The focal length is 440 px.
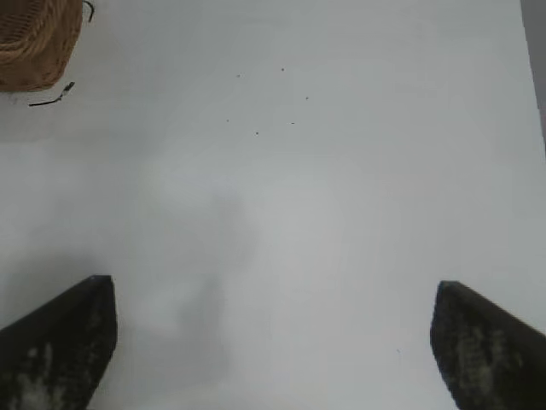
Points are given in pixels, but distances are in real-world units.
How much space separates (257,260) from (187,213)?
7.3 cm

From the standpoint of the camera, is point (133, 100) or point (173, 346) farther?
point (133, 100)

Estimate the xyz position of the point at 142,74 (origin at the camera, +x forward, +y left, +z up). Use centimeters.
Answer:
(44.7, 13.5, 12.3)

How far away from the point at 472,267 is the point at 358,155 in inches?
5.28

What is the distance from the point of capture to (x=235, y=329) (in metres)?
0.33

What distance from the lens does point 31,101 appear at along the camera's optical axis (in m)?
0.43

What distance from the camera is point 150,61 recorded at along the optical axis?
0.46m

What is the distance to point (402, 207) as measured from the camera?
379 mm

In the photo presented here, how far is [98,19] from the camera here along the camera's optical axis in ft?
1.58

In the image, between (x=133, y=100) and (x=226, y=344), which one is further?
(x=133, y=100)

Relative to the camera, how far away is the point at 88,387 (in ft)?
0.35

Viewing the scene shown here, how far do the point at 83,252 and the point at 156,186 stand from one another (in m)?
0.08

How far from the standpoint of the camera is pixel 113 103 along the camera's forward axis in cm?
42.8

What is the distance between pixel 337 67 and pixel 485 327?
1.294 ft

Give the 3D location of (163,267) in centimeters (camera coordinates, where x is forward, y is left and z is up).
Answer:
(34.9, 8.9, -5.7)

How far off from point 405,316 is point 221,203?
0.17 meters

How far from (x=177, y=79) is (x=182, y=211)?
0.491ft

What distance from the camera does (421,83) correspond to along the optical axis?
0.45 metres

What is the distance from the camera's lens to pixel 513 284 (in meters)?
0.35

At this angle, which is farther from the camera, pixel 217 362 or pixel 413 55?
pixel 413 55

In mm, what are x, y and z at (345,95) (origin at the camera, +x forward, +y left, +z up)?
(438, -69, 100)
